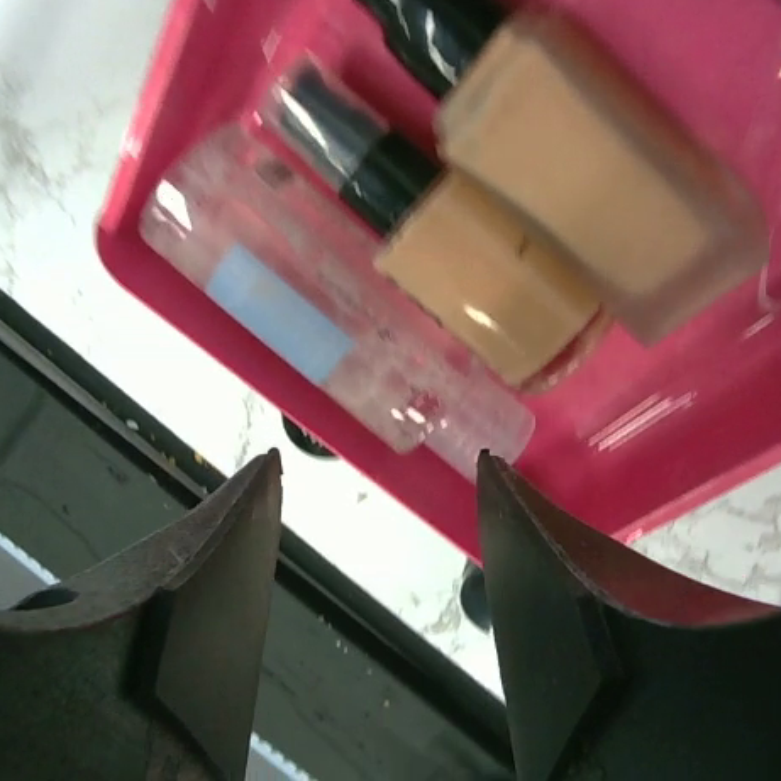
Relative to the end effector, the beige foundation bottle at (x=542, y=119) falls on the right.
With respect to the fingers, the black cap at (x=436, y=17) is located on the right.
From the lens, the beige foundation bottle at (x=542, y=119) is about 0.134 m away.
